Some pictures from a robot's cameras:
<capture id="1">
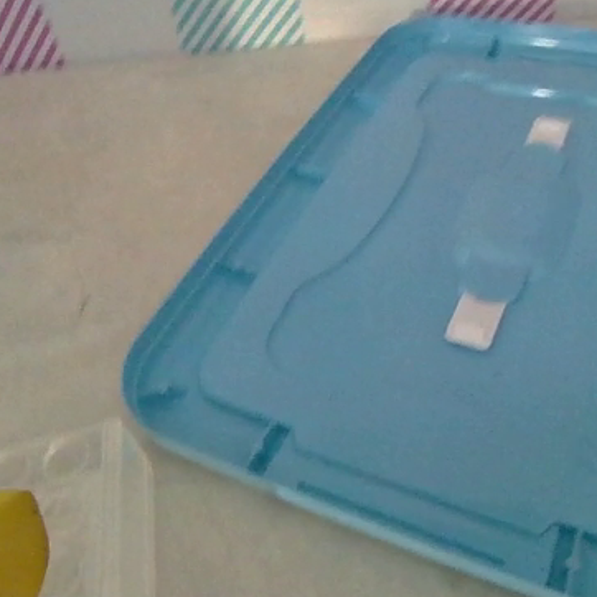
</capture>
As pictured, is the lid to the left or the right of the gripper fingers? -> right
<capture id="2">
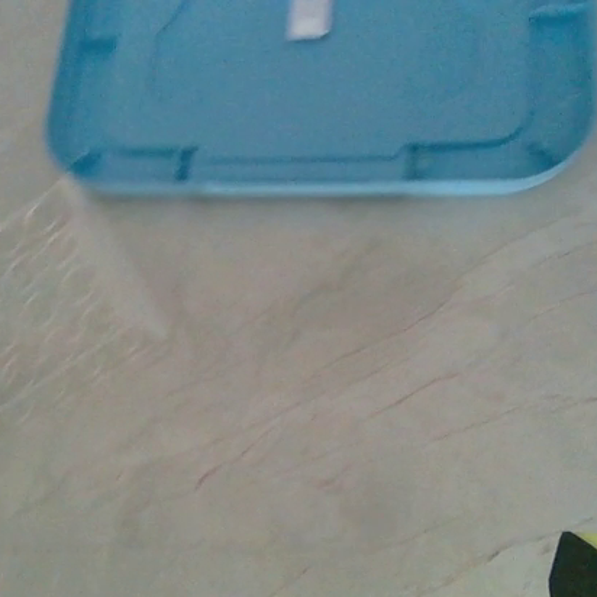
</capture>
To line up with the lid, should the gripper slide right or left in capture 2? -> left
